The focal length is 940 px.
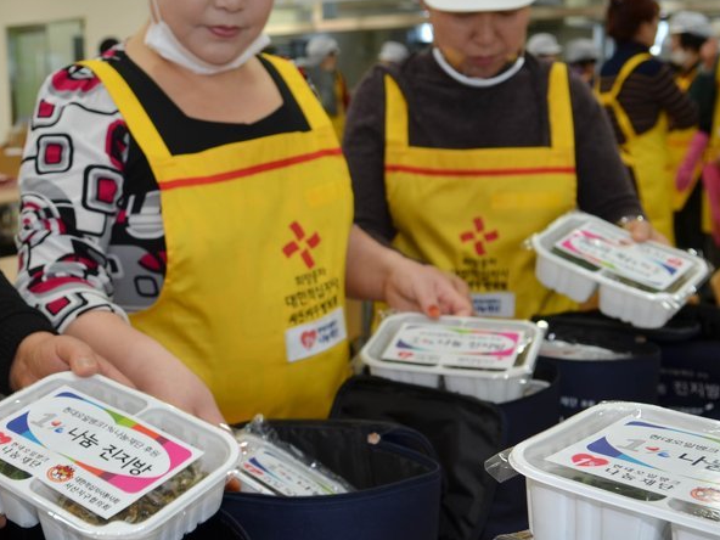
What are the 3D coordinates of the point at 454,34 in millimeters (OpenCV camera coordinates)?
(206, -521, 2111)

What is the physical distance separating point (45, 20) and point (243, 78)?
10.4 m

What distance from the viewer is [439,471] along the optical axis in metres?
1.07

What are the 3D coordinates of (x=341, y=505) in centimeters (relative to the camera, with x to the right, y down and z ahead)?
(-2, 24, 97)

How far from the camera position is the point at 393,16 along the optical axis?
8287mm

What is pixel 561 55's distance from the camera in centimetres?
761

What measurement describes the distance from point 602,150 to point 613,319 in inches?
19.5

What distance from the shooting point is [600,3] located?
284 inches

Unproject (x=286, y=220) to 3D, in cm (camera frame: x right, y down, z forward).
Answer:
(-12, -8, 157)

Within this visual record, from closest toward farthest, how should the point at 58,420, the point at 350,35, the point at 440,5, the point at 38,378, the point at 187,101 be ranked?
the point at 58,420 < the point at 38,378 < the point at 187,101 < the point at 440,5 < the point at 350,35

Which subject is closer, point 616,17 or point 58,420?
point 58,420

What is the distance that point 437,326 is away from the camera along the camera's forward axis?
5.31ft

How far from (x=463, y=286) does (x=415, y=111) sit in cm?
53

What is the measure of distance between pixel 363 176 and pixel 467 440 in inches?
37.6

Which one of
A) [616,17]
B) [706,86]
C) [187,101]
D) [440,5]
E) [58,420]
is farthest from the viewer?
[706,86]

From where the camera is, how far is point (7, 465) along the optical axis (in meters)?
0.89

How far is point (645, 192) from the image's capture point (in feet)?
15.9

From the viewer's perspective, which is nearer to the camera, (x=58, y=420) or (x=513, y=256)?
(x=58, y=420)

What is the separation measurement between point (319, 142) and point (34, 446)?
910 millimetres

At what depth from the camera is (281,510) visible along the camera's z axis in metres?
0.97

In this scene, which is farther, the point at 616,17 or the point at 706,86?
the point at 706,86

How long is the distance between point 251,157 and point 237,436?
1.67 feet

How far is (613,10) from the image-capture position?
434 cm
